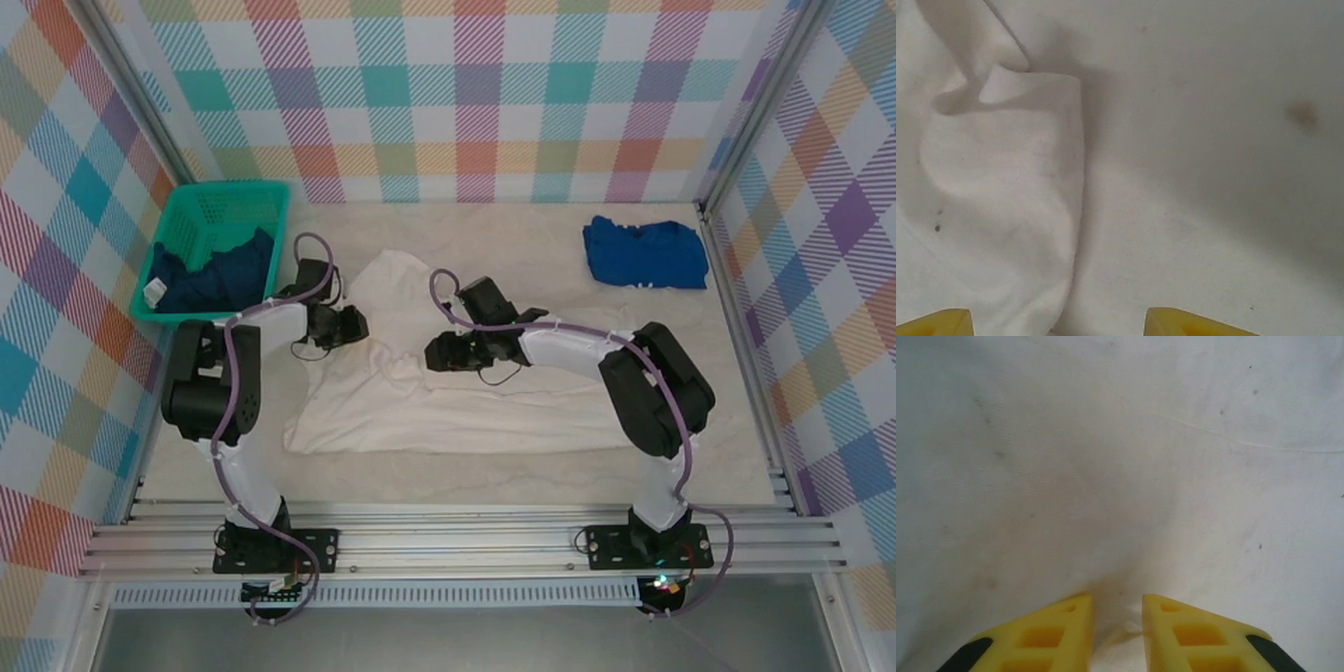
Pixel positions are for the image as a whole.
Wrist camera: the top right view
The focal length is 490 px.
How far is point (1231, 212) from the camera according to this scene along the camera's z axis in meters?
0.129

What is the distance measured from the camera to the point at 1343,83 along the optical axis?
0.381 feet

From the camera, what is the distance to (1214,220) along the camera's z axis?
0.131m

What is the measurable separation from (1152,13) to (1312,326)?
0.087 m

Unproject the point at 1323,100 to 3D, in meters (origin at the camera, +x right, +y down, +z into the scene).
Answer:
(0.045, -0.015, 0.118)

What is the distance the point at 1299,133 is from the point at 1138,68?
1.76 inches

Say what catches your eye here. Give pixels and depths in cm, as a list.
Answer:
- shirt [966, 172]: 15.4 cm

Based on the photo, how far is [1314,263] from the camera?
121 mm

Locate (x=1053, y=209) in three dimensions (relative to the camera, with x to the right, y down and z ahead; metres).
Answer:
(-0.020, 0.013, 0.147)

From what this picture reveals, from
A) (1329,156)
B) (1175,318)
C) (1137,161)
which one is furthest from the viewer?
(1137,161)

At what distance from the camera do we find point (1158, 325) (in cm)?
8.4

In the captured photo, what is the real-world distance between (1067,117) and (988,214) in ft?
0.138

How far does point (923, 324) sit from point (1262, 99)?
0.298ft

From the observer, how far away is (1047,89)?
0.466 ft

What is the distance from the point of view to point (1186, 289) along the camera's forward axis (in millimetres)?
136

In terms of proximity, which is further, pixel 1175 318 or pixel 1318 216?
pixel 1318 216

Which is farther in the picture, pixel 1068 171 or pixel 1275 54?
pixel 1068 171

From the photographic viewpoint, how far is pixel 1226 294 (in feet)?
0.428
